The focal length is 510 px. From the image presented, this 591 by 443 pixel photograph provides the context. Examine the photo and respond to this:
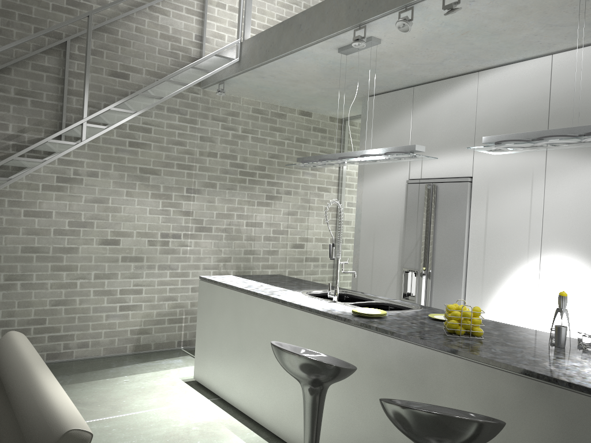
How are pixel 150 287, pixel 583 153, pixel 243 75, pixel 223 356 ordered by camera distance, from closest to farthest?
pixel 583 153 → pixel 223 356 → pixel 243 75 → pixel 150 287

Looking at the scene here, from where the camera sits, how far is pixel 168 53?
564 centimetres

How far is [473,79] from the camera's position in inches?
183

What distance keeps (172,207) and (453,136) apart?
3.08 meters

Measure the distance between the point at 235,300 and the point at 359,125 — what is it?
140 inches

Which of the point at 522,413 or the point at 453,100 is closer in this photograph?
the point at 522,413

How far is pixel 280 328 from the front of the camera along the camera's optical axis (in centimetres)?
363

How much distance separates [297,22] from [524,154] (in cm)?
219

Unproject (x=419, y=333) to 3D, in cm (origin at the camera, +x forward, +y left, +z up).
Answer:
(276, -67, -60)

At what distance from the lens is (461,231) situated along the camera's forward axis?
4640mm

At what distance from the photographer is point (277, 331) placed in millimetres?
3661

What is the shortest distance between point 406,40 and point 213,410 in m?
3.29

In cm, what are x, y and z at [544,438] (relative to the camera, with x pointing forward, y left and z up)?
(207, -101, -88)

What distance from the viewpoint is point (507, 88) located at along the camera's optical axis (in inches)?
172

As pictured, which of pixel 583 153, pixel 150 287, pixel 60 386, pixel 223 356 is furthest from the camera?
pixel 150 287

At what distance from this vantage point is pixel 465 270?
4.62 m

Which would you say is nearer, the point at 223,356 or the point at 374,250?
the point at 223,356

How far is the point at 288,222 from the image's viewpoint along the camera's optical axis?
6.66 metres

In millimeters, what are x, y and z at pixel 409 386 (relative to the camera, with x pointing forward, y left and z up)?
(2656, -591, -855)

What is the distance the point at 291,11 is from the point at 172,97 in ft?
6.79

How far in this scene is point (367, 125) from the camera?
227 inches

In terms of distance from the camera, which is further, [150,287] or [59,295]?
[150,287]

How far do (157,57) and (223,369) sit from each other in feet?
11.2
